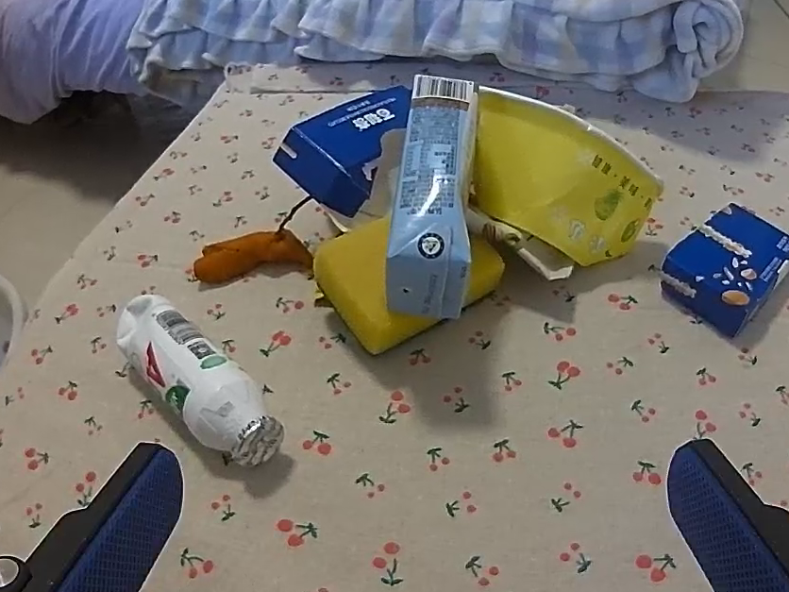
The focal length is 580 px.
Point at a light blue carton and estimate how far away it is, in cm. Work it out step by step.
Location: (427, 270)
Opposite edges: (395, 192), (466, 201)
Size in the image = √((466 − 395)² + (201 − 192)²) = 72 px
Actual size ≈ 3.1 cm
Distance from the camera = focal length × actual size / size in the image = 580 × 3.1 / 72 = 25.0 cm
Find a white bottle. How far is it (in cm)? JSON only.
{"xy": [207, 390], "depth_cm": 23.8}
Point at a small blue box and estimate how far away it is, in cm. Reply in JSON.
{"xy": [720, 270], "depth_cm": 30.1}
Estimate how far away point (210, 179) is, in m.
0.423
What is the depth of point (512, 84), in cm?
50.8
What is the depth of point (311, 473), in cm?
24.7
